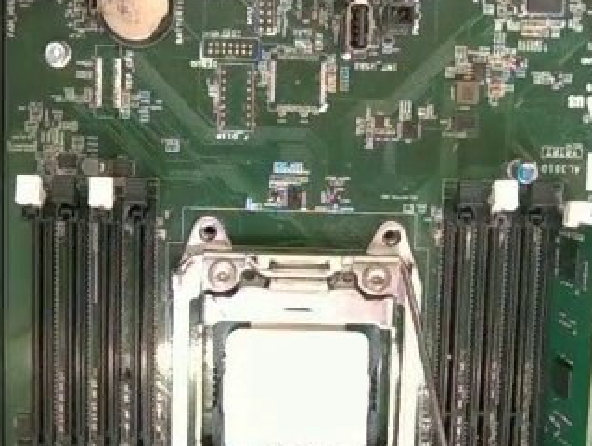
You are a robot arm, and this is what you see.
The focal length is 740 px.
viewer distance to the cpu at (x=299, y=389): 22 cm
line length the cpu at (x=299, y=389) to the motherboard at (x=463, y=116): 10 cm
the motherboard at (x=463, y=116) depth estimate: 23 cm
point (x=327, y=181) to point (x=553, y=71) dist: 8 cm
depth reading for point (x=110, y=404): 23 cm
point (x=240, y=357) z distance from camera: 22 cm
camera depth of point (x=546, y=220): 22 cm
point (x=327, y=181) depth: 23 cm
